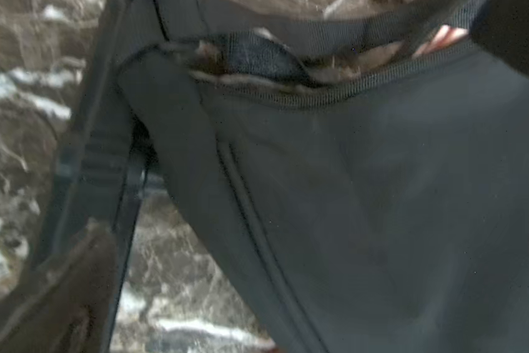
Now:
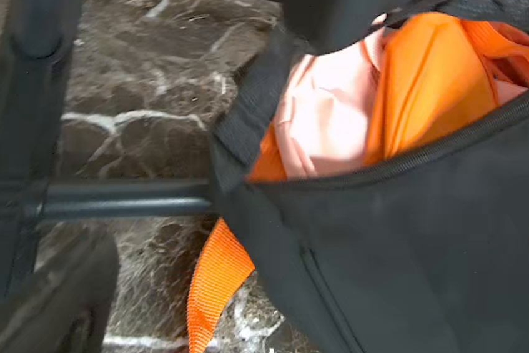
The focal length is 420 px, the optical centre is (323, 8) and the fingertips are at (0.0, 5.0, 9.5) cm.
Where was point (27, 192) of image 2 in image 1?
[130, 158]
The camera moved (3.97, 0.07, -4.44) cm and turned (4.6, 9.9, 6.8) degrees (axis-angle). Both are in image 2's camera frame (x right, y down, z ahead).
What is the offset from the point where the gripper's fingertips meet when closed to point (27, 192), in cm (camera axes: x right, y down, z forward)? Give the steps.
Same point in image 1: (130, 158)
Lens distortion: small
Corrected for the turn = (130, 158) rotated by (-4.6, -9.9, -6.8) degrees = (49, 245)
Shift in y = 245 − 192 = 53 px
Pixels from centre = 245 − 8 = 237 px
Depth = (focal length × move down − pixels from centre × move ahead) / shift = (420 × 0.07 − 237 × (-4.44)) / 53 = (29.4 − (-1052.28)) / 53 = 1081.68 / 53 = 20.4 cm
Right of the camera ≈ -14.4 cm
Down from the camera ≈ 8.4 cm
From the fingertips = (right, down, depth) − fingertips = (-14.4, 8.4, 20.4) − (0.0, 5.0, 9.5) = (-14.4, 3.4, 10.9) cm
Between the fingers? no
